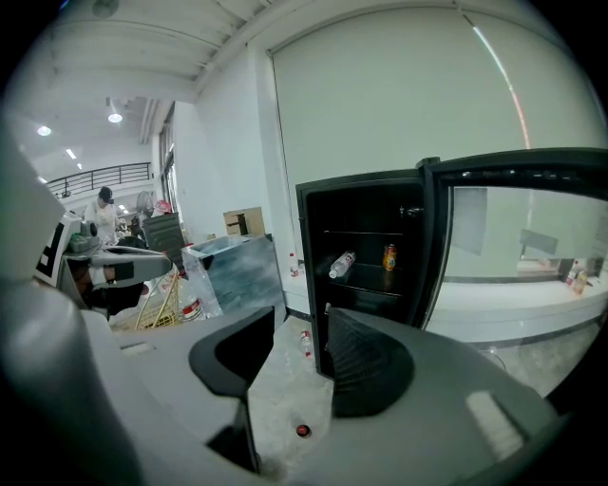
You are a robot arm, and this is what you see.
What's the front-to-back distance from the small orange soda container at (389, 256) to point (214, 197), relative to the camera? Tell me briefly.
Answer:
Looks like 87.6 centimetres.
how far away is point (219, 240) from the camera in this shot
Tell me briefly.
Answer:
The camera is 114.5 centimetres from point (219, 240).
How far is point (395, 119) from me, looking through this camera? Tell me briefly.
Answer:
60.3 centimetres.
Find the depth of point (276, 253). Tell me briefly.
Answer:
That's 109.3 centimetres.
